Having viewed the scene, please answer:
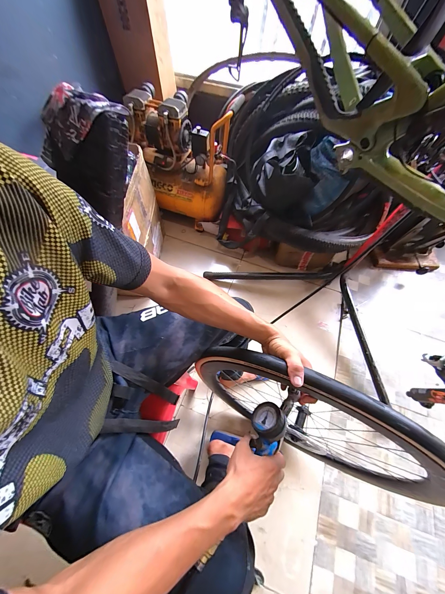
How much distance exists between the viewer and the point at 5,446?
0.229m

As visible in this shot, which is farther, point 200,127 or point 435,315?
point 435,315

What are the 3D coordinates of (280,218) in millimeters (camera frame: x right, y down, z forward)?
(273, -373, 1093)

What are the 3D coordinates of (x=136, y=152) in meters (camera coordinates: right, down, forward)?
(-0.360, -0.604, 0.966)

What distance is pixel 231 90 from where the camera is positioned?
1.129 meters

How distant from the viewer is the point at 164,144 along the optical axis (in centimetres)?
107.7

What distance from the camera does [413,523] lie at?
0.813m

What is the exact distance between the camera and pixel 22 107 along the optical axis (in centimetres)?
81.2

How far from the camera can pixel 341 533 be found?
785mm

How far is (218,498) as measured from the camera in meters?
0.350

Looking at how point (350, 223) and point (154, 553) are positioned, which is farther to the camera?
point (350, 223)

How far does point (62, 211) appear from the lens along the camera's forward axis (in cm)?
24.0

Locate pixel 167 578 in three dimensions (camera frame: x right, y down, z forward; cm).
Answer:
(-6.8, 34.6, 28.3)

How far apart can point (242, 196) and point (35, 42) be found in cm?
90.1

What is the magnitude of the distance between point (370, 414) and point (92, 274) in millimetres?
457

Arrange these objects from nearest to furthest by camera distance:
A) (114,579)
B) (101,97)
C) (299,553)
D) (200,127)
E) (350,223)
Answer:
(114,579)
(101,97)
(299,553)
(200,127)
(350,223)

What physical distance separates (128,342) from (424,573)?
1.212 m

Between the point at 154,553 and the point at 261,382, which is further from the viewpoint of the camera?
the point at 261,382

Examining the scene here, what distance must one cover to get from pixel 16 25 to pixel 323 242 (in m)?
1.303

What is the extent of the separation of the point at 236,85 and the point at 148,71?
1.347 feet

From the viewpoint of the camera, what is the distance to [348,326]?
3.731ft

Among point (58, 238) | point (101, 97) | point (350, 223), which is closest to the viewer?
point (58, 238)

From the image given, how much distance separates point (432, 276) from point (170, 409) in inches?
61.32
